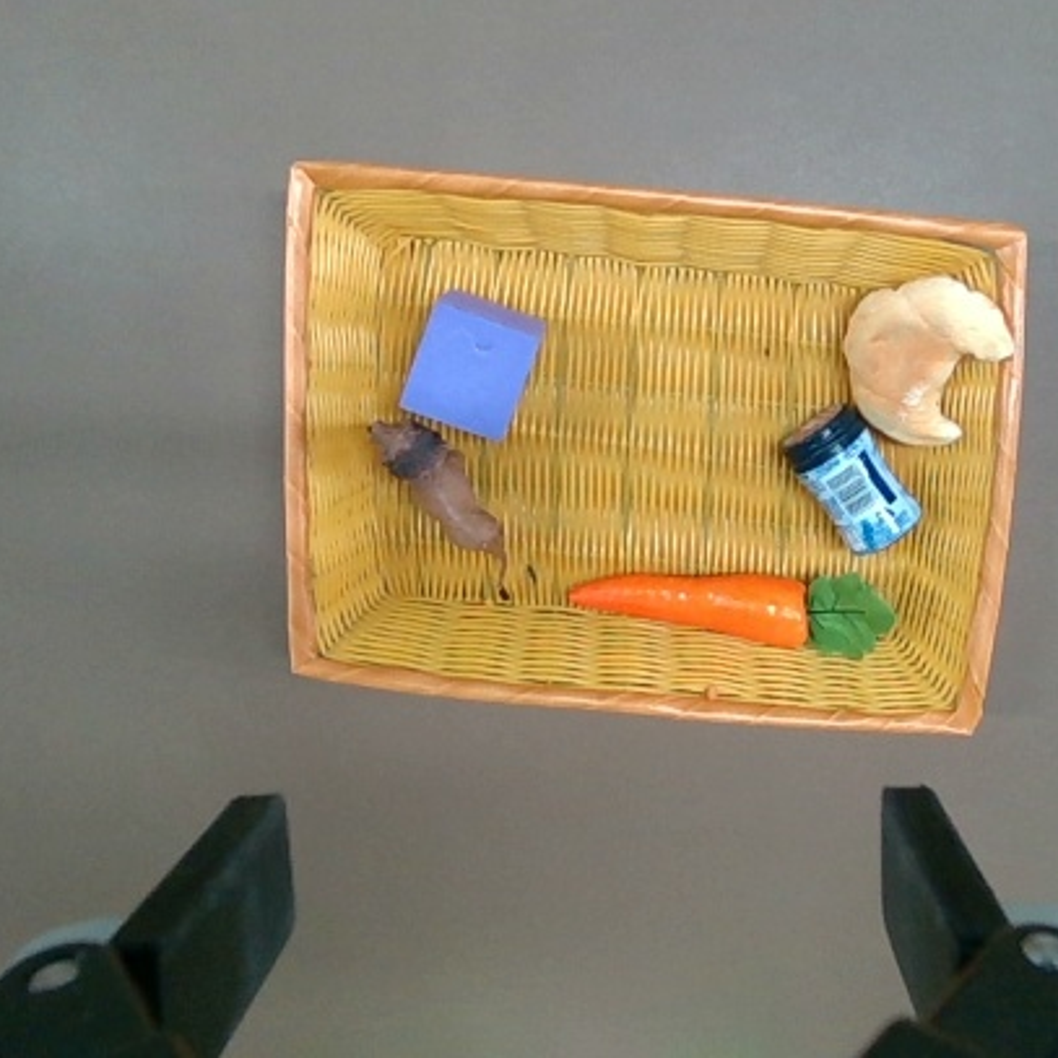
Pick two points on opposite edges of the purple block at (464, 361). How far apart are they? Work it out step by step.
Real span ≈ 5.9 cm
Opposite edges: (419, 346), (527, 382)
Span in the image = √((527 - 419)² + (382 - 346)²) = 114 px
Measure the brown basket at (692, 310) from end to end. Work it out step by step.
Real span ≈ 39.1 cm
Opposite edges: (287, 420), (1012, 484)
Span in the image = √((1012 - 287)² + (484 - 420)²) = 728 px
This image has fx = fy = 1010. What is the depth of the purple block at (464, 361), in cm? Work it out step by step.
Distance from the camera = focal length · real span / span in the image = 1010 · 5.9 / 114 = 52.3 cm
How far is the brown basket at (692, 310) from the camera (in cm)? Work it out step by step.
Distance from the camera = focal length · real span / span in the image = 1010 · 39.1 / 728 = 54.2 cm
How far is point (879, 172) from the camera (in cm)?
58.5
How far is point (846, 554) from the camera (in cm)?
61.1
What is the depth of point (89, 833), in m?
0.63
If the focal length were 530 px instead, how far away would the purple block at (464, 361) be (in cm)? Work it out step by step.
Distance from the camera = focal length · real span / span in the image = 530 · 5.9 / 114 = 27.4 cm
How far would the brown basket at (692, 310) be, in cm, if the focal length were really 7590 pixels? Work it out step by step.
Distance from the camera = focal length · real span / span in the image = 7590 · 39.1 / 728 = 407.6 cm
